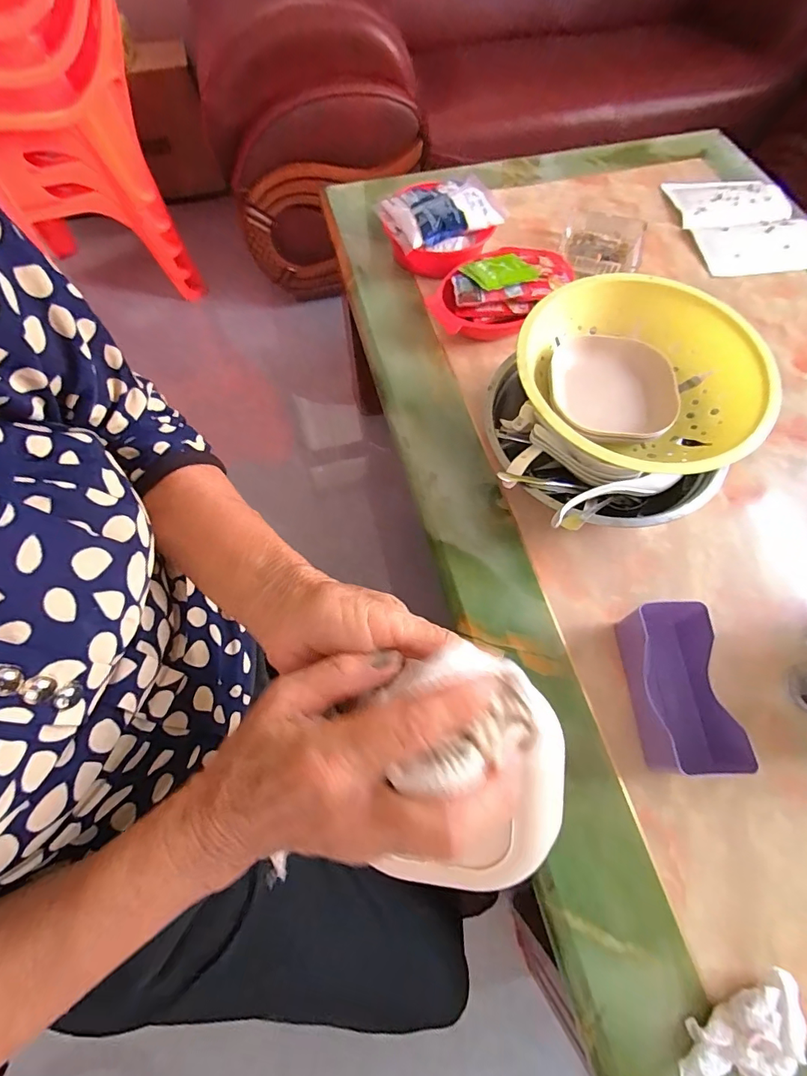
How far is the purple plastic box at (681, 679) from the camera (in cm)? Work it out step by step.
Endpoints: (649, 603), (705, 776)
Real span ~ 17.0 cm
Span in the image = sqrt((705 - 649)**2 + (776 - 603)**2) = 182 px
Focal length ~ 460 px
Distance = focal length * real span / span in the image = 460 * 17.0 / 182 = 43.0 cm
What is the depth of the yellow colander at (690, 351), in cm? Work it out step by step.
Endpoints: (518, 375), (779, 375)
Real span ~ 28.0 cm
Span in the image = 779 - 518 = 261 px
Distance = focal length * real span / span in the image = 460 * 28.0 / 261 = 49.3 cm
